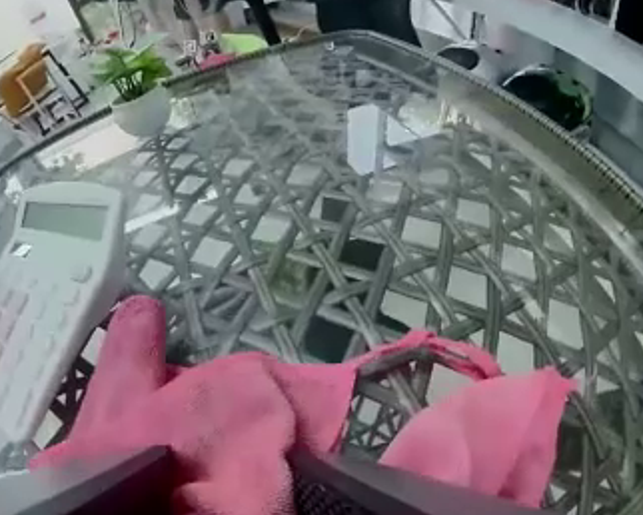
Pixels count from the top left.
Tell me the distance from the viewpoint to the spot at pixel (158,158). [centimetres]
26.6
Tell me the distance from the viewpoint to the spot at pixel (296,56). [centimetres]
39.6
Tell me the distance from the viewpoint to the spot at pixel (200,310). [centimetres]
15.8
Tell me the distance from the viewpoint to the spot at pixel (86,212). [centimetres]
13.9
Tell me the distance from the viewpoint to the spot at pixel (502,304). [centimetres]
15.7
